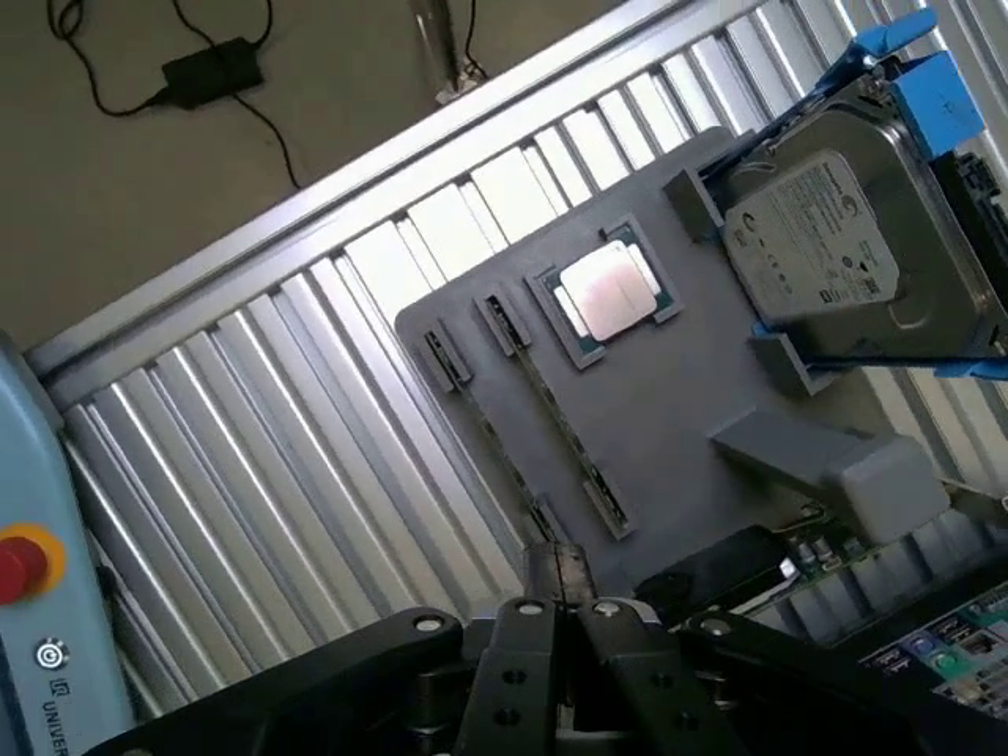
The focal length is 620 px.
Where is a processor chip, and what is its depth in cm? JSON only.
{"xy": [607, 290], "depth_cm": 31.6}
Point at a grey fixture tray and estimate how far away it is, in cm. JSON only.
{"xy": [678, 413], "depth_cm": 33.4}
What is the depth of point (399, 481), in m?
0.345
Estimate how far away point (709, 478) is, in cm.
33.6
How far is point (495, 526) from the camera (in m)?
0.347
